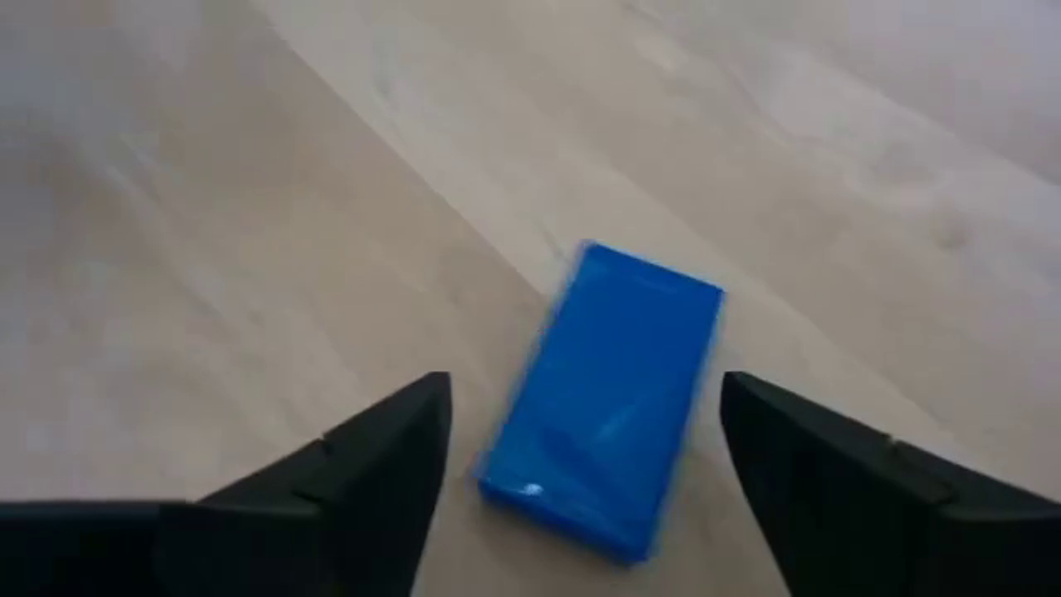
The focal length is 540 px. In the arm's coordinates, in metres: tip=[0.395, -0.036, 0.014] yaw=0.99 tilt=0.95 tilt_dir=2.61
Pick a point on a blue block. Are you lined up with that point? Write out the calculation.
Blue block: at (609, 395)
Where the gripper would land if lowered vertically: (585, 396)
Offset right in the image: about 0.004 m
Offset up in the image: about 0.001 m
Image right, in the arm's axes = (cos(yaw), sin(yaw)) = (cos(0.99), sin(0.99)) = (0.549, 0.836)
Image up, in the arm's axes = (-sin(yaw), cos(yaw)) = (-0.836, 0.549)
Move = offset right * image right + offset up * image up = 0.004 * (0.549, 0.836) + 0.001 * (-0.836, 0.549) = (0.001, 0.004) m
Goal = tip + move = (0.395, -0.036) + (0.001, 0.004) = (0.396, -0.032) m
Length of the move = sqrt(0.001^2 + 0.004^2) = 0.004 m
Lined up (within 0.02 m)? 0.004 < 0.02, so yes
